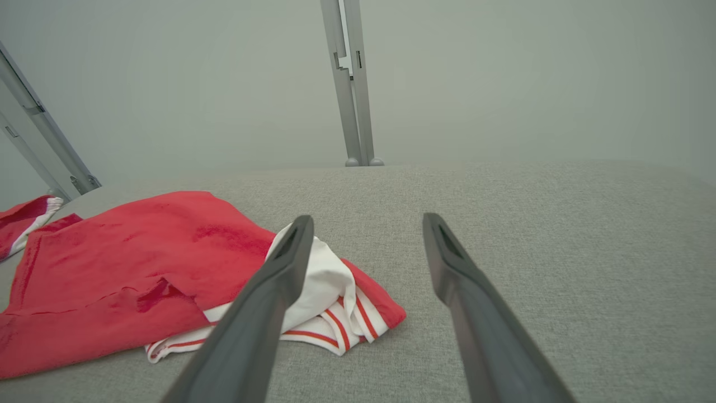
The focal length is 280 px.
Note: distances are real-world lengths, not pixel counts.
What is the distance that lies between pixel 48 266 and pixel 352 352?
1.197 ft

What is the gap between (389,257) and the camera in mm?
268

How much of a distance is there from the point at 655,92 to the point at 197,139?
1.118 metres

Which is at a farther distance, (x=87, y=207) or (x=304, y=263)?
(x=87, y=207)

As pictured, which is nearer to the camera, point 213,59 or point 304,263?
point 304,263

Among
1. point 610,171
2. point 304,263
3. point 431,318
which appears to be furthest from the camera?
point 610,171

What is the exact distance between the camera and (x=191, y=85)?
0.721 metres

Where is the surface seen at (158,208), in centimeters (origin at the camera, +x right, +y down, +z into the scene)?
(-26.6, 1.1, 36.0)

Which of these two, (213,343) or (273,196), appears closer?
(213,343)

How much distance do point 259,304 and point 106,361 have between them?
0.846 ft

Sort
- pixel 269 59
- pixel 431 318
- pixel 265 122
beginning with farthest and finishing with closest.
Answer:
pixel 265 122, pixel 269 59, pixel 431 318

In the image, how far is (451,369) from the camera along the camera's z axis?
0.184 metres

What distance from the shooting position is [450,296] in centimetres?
8.2

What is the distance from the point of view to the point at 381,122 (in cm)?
68.5

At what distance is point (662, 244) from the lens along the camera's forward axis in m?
0.244

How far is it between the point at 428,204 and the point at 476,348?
27.6cm

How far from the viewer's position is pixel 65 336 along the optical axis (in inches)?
8.88

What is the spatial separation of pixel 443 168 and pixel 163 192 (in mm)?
462

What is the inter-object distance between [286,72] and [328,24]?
149 mm

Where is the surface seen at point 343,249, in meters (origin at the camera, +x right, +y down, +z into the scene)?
(-0.015, 0.050, 0.283)

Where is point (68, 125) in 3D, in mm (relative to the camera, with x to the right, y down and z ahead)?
(-947, -246, 858)

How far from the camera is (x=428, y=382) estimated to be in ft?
0.588

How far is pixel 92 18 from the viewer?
65.6 centimetres
